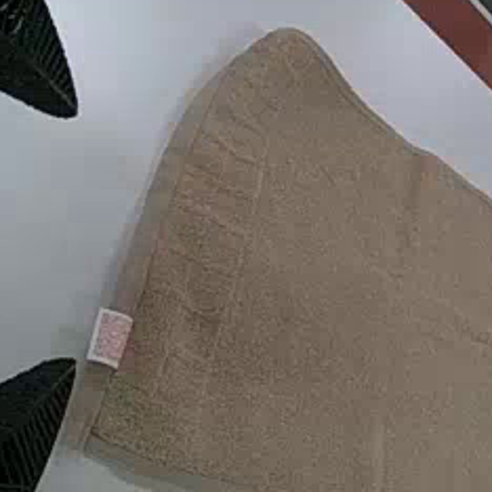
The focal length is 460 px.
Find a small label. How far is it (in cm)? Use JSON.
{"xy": [114, 324], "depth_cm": 24.3}
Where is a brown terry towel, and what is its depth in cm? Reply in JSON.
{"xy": [379, 347], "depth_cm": 34.1}
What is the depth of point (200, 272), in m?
0.281
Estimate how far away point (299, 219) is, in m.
0.340
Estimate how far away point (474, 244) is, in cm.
45.2
